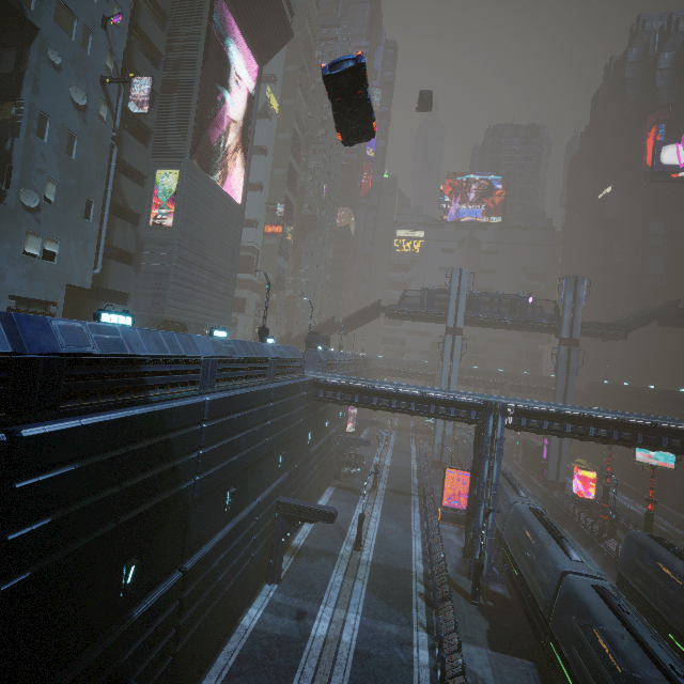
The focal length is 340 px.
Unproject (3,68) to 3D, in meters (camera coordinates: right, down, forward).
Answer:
(-17.20, -13.89, 17.39)

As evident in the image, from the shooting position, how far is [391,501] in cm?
3378

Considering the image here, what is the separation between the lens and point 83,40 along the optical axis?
62.6 feet

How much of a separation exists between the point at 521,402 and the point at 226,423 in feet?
63.2

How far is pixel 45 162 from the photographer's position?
17.7 m

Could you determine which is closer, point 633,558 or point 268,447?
point 268,447

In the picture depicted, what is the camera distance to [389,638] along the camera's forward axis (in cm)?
1728

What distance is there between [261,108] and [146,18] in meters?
34.8

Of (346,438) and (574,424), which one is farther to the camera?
(346,438)

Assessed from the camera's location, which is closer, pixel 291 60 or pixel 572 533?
pixel 572 533

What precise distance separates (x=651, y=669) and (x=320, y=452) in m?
22.4

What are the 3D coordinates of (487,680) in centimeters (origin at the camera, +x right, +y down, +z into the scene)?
(665, 1542, 1559)

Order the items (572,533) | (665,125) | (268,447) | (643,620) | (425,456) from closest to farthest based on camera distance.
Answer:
(268,447) → (643,620) → (572,533) → (425,456) → (665,125)

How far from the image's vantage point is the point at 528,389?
224 ft

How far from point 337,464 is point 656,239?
3107 inches

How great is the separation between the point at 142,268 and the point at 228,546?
68.0 feet

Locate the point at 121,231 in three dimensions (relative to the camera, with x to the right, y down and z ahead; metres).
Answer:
(-15.70, -7.87, 24.33)

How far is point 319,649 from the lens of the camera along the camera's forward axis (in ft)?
53.2

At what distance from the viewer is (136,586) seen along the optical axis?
9930mm

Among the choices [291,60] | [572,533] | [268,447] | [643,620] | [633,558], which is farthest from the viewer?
[291,60]

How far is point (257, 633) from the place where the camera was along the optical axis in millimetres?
16688

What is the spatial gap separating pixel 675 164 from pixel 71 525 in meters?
79.2

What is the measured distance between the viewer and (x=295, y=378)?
74.4 feet
